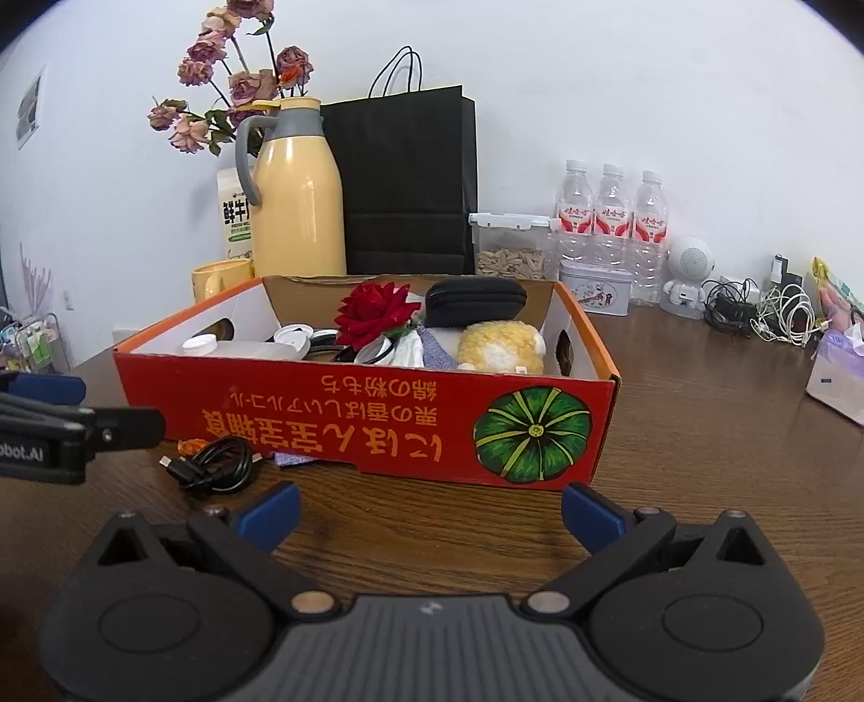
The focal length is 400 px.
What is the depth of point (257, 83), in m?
0.430
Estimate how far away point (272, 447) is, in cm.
22.8
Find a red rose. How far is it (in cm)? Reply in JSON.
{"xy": [373, 308], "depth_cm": 25.0}
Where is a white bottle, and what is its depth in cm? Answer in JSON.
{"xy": [613, 203], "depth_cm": 53.7}
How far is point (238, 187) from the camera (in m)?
0.551
